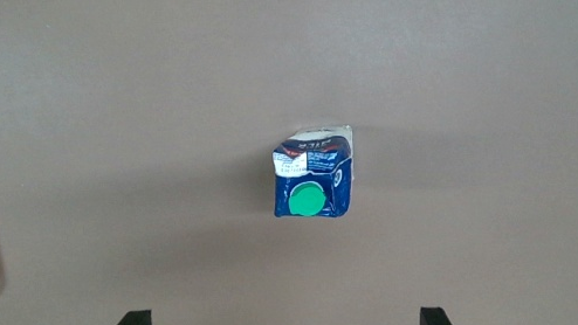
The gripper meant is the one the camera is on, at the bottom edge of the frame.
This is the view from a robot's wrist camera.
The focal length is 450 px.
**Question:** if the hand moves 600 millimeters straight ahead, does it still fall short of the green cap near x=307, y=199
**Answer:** No

